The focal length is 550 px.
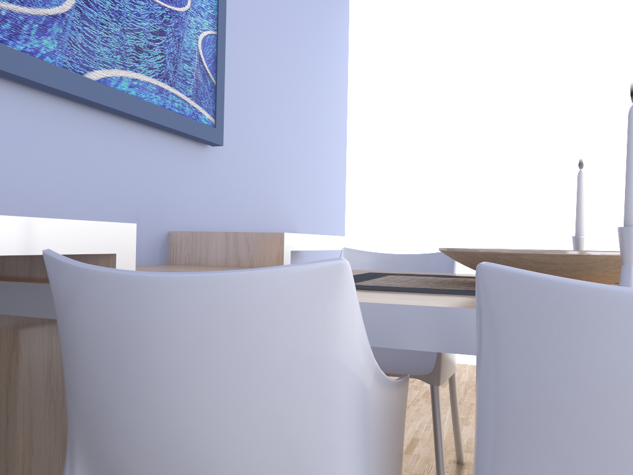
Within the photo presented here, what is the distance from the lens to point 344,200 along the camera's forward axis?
402 centimetres

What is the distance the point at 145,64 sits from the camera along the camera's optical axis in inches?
69.4

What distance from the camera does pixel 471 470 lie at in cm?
198

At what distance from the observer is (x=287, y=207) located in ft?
9.95

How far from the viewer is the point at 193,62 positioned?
202 centimetres

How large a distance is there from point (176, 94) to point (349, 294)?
59.8 inches

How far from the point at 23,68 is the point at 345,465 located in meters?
1.21

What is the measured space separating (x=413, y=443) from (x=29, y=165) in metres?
1.73

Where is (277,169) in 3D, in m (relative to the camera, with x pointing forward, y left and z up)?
(2.91, 0.21, 0.36)

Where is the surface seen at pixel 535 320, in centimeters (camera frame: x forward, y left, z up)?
(52, -21, -8)

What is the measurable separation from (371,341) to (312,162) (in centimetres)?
264

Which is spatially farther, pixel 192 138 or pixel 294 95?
pixel 294 95

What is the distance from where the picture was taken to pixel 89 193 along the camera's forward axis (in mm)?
1634

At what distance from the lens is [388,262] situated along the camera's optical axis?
7.01 ft

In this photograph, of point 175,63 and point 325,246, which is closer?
point 175,63

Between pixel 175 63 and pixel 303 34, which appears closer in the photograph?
pixel 175 63

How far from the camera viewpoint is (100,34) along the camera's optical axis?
1.57 meters

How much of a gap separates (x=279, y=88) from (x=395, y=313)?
2300 mm

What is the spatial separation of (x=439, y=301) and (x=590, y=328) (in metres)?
0.40

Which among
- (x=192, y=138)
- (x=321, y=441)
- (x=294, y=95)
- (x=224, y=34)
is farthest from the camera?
(x=294, y=95)

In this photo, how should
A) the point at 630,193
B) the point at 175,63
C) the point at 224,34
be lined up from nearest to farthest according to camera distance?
the point at 630,193 → the point at 175,63 → the point at 224,34

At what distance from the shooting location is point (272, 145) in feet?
9.32

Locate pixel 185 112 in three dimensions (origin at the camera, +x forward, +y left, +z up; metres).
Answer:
(1.98, 0.47, 0.45)
